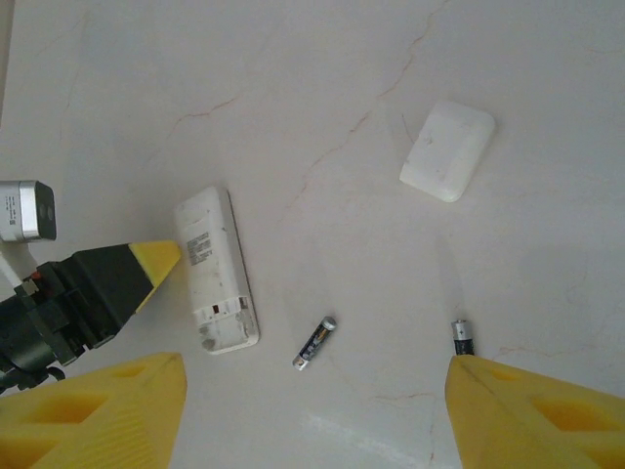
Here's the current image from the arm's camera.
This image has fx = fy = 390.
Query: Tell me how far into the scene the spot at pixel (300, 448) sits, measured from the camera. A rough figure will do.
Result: 27 centimetres
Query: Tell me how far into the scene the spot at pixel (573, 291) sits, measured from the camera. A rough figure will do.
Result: 19 centimetres
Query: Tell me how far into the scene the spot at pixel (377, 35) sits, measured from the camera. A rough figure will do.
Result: 26 centimetres
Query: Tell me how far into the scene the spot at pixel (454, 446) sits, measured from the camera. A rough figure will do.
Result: 21 centimetres
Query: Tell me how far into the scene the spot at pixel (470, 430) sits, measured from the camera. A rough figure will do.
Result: 8 centimetres
